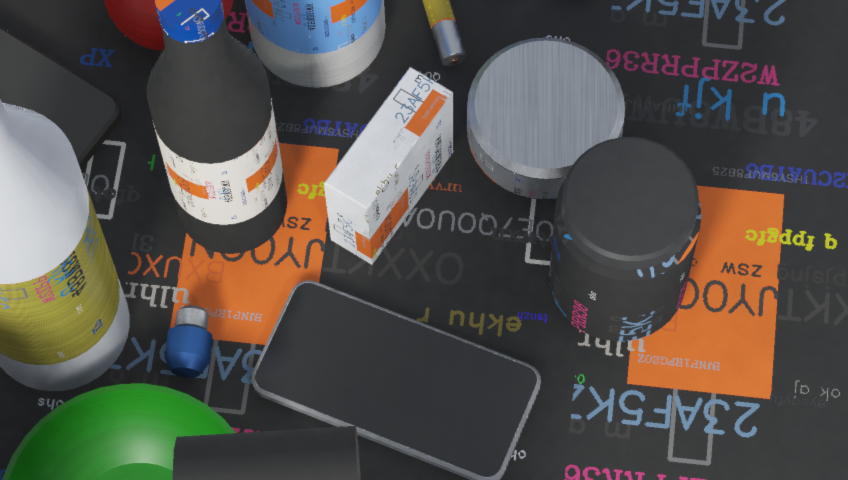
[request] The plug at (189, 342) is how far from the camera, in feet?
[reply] 4.0 ft
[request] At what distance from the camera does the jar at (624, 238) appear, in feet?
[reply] 3.8 ft
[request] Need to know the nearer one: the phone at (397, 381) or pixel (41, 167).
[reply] pixel (41, 167)
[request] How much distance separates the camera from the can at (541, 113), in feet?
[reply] 4.2 ft
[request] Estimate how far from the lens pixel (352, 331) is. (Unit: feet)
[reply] 4.1 ft
